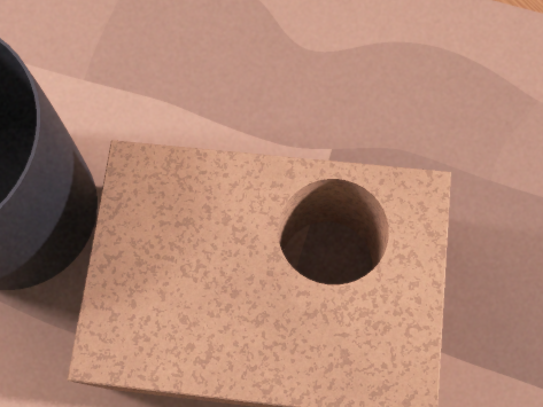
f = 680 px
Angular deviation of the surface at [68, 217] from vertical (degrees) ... 4
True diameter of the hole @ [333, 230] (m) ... 0.04
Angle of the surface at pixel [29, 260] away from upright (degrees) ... 4
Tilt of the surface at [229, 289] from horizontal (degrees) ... 0
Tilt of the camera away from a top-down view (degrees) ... 19
